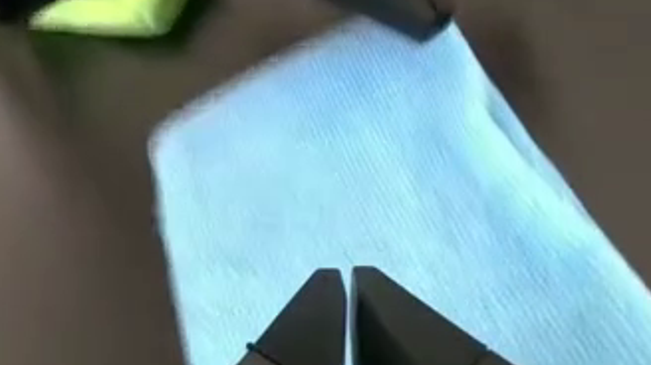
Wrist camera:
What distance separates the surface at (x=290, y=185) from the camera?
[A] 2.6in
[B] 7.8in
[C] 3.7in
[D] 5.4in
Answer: B
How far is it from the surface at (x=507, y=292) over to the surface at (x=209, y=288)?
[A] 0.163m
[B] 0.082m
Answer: B
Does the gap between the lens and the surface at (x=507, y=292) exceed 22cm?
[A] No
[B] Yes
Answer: A
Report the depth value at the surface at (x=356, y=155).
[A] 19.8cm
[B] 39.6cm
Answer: A
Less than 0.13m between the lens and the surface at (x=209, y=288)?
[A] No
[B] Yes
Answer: A
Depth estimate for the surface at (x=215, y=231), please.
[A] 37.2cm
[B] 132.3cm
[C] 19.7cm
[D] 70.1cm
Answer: C
